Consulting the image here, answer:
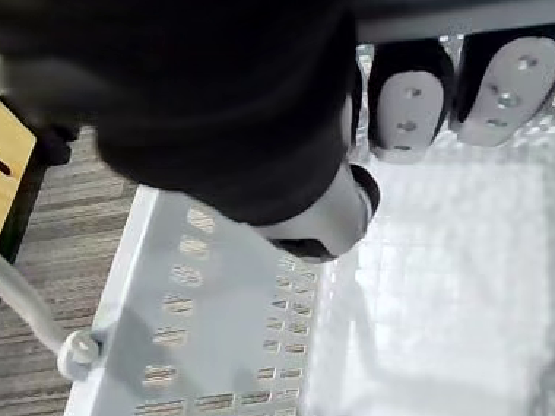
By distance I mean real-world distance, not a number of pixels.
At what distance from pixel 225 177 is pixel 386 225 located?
0.946 feet

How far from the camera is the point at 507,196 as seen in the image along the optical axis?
31.7cm

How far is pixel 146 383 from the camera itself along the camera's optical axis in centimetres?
19.9

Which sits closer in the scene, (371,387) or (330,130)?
(330,130)

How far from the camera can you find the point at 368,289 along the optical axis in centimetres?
33.0

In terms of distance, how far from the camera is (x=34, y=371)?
28.73 inches

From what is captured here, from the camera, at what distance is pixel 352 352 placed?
12.62 inches

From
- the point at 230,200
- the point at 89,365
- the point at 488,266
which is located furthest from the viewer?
the point at 488,266

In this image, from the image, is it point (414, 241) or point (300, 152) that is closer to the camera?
point (300, 152)

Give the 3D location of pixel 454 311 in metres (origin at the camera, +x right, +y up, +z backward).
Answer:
(0.125, -0.073, -0.307)

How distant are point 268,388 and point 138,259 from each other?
0.447 ft

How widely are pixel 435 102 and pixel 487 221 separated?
26.2 centimetres

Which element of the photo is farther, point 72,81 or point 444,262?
point 444,262

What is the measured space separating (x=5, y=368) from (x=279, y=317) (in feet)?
2.090

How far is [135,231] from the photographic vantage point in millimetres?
199

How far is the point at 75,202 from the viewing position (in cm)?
84.5

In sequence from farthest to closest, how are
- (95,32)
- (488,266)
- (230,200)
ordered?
(488,266)
(230,200)
(95,32)

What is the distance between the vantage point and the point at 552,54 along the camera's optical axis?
0.073 metres

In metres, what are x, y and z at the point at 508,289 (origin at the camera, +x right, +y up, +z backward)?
(0.162, -0.057, -0.300)

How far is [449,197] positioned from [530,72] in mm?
268

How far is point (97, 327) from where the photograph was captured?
187 millimetres

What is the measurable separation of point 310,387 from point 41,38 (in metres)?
0.314

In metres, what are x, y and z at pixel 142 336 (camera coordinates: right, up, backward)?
(-0.056, -0.053, -0.196)
